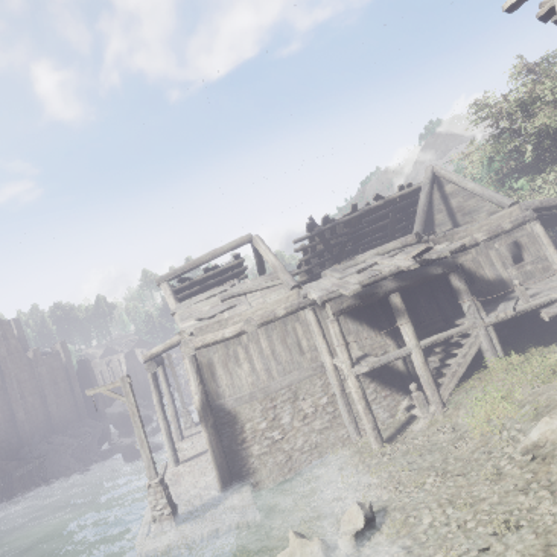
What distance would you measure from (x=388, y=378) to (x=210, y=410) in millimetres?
6791

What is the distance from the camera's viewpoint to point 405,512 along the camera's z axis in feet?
37.2

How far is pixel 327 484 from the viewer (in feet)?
50.2

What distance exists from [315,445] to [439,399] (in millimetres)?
4724

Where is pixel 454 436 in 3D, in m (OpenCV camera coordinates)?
(4.97, 4.63, 14.65)

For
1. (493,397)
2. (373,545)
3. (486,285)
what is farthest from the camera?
(486,285)

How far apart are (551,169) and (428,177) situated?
20.7ft

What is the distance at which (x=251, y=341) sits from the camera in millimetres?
18319

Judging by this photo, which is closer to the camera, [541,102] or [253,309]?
[253,309]

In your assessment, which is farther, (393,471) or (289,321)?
(289,321)

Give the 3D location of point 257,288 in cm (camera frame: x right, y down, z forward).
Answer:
(-95, 47, 1956)

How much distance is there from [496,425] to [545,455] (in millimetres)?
2761

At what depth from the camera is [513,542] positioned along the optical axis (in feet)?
27.8

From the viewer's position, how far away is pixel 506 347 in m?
19.6

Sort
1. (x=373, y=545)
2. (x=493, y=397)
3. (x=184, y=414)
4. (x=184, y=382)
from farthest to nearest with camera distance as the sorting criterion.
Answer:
1. (x=184, y=382)
2. (x=184, y=414)
3. (x=493, y=397)
4. (x=373, y=545)

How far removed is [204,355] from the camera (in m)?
18.0

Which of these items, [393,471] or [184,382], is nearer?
[393,471]

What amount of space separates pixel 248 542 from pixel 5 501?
23617 millimetres

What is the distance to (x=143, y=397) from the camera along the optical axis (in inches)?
2653

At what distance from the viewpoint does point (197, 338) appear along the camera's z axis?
18.1 metres

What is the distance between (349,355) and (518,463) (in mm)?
6184

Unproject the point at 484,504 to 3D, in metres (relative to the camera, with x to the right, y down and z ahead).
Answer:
(4.02, 4.55, 10.09)

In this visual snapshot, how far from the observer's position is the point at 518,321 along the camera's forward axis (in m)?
19.8
